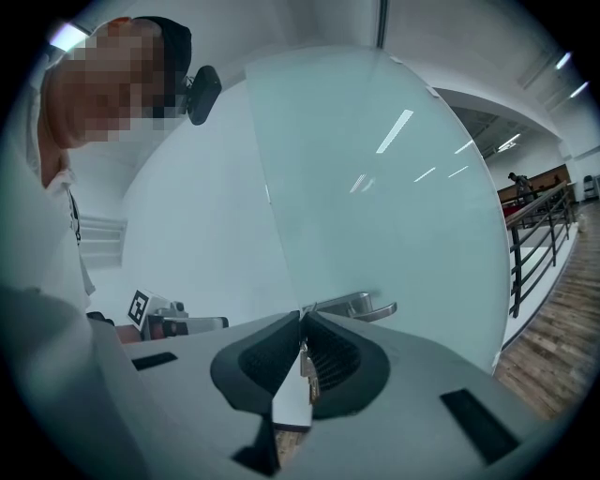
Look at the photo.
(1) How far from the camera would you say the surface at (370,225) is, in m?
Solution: 0.347
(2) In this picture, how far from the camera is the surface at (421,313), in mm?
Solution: 312
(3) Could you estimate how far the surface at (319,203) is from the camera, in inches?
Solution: 14.6
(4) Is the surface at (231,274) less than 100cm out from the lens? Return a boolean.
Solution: true
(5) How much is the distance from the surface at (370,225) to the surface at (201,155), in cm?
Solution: 78.5
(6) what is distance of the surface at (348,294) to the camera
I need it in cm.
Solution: 33.7
